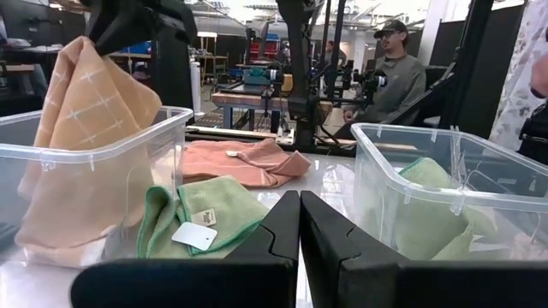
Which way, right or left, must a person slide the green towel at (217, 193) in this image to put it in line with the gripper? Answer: right
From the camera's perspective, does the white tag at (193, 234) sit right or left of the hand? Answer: left
